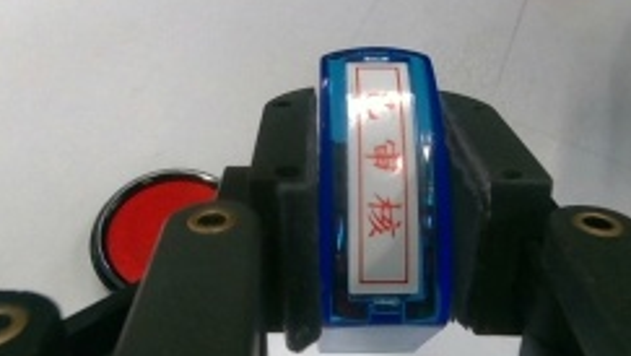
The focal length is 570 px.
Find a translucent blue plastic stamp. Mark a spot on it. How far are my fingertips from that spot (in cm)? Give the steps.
Where the fingertips would meet: at (359, 168), depth ≈ 10.8 cm
Translucent blue plastic stamp: at (385, 279), depth ≈ 9.7 cm
Forward = object depth - fingertip depth = 9.7 - 10.8 = -1.1 cm
Right of the fingertips ≈ 0.4 cm
Down from the fingertips ≈ 1.9 cm
Straight-line distance = √(forward² + right² + down²) = √((-1.1)² + 0.4² + 1.9²) = 2.2 cm
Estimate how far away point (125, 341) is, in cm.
5.9
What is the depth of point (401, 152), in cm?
9.9
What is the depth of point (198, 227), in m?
0.079
